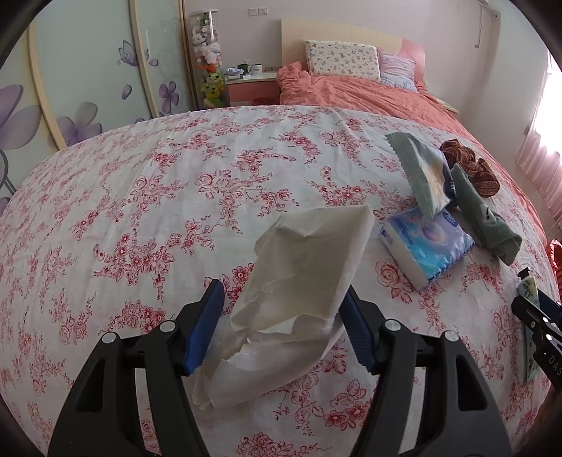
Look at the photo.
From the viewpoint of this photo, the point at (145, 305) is 11.6 cm away.
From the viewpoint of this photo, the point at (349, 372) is 9.4 cm away.
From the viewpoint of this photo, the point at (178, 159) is 21.6 cm away.
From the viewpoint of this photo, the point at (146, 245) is 14.5 cm away.
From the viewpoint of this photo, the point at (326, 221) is 9.0 cm away.
